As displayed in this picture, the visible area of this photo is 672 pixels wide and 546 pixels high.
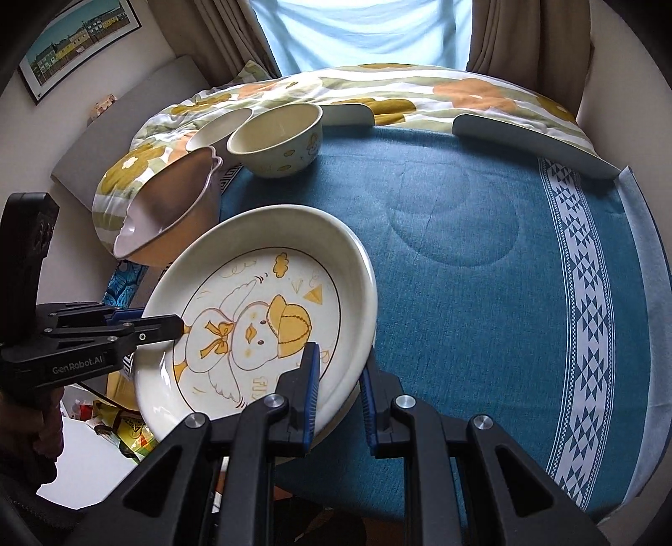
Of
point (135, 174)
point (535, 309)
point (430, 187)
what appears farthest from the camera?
point (135, 174)

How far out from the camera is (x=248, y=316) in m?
0.145

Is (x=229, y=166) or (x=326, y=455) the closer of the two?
(x=326, y=455)

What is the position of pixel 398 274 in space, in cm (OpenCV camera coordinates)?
(4.1, -0.8, 17.0)

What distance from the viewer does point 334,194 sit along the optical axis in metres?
0.214

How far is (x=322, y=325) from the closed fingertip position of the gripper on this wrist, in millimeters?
19

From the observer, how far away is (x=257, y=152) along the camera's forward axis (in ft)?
0.629

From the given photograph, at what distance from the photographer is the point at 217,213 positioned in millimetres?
220

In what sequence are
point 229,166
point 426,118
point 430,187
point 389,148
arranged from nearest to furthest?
point 430,187, point 389,148, point 229,166, point 426,118

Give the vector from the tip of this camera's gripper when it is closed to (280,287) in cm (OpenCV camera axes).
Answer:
(-3.4, -3.6, 1.9)

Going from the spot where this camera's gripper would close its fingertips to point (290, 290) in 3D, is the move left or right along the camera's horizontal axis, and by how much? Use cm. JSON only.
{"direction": "left", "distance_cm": 2.8}

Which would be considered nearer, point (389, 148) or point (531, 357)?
point (531, 357)

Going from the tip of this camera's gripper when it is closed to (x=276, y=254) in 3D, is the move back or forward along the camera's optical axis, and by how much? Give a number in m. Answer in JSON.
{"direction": "forward", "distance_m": 0.031}

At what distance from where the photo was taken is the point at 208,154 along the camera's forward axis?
216mm

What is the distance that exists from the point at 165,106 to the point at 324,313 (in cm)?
132.4

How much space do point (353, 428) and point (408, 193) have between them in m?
0.178

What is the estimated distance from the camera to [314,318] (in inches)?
5.23

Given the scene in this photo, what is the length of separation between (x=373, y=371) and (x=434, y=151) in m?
0.220

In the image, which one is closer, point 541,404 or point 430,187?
point 541,404

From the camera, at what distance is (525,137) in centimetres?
18.5

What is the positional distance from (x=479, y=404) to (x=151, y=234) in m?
0.344

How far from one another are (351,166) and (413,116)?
436 mm

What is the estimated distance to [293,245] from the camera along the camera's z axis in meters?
0.156

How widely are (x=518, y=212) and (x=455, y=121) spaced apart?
121 millimetres

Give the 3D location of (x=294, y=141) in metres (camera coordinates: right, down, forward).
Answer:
(-0.036, -0.122, 0.193)

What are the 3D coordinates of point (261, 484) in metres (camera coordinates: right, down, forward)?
(-0.018, 0.046, 0.045)

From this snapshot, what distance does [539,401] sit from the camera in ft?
0.362
